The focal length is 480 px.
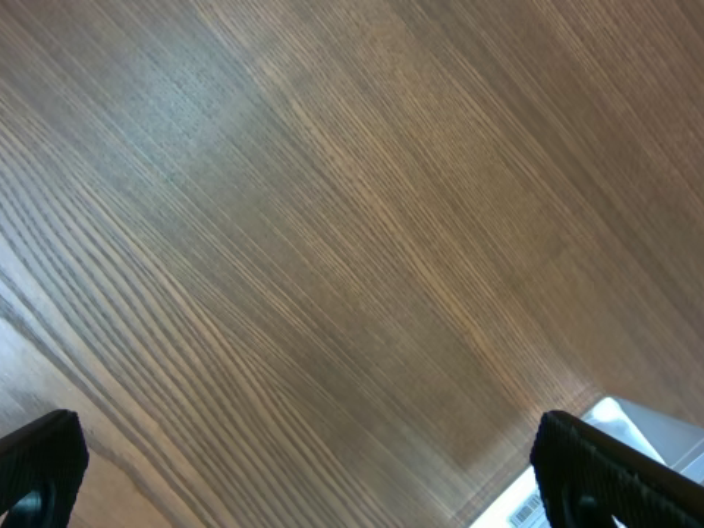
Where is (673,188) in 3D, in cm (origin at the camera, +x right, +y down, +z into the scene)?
(23.6, -5.6, 36.8)

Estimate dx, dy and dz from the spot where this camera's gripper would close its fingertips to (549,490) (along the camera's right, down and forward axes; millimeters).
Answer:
(46, 9, -2)

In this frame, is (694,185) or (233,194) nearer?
(233,194)

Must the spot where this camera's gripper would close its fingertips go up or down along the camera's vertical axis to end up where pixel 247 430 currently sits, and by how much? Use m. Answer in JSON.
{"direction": "down", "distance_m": 0.076}

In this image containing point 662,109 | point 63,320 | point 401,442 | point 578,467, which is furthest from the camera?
point 662,109

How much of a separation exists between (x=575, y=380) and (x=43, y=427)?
14.28 inches

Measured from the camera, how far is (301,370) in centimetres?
31.6

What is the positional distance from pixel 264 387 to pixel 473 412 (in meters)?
0.15

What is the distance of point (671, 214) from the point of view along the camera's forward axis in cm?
36.9

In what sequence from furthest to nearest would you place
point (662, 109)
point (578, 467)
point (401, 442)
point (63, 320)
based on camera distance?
point (662, 109) > point (401, 442) > point (63, 320) > point (578, 467)

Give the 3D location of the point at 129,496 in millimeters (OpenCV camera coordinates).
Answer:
(-145, 151, 297)

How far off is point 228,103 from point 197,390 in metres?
0.18

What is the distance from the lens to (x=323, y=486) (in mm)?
326

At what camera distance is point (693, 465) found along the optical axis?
267mm

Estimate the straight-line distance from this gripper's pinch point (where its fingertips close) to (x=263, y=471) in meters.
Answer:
0.25

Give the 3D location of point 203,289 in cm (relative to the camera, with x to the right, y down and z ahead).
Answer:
(-9.5, 1.6, 29.7)

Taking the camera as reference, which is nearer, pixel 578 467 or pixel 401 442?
pixel 578 467

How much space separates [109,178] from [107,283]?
6.5cm

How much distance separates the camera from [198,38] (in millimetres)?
284

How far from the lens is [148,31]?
277mm

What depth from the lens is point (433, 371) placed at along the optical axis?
337mm

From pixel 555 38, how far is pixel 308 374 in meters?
0.28

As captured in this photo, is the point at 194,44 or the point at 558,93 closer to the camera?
the point at 194,44

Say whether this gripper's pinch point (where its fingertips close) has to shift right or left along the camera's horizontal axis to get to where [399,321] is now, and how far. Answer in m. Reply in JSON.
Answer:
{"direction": "right", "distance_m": 0.040}

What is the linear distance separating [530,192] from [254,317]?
0.684 feet

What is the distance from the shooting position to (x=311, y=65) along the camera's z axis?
0.30 m

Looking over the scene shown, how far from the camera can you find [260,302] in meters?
0.31
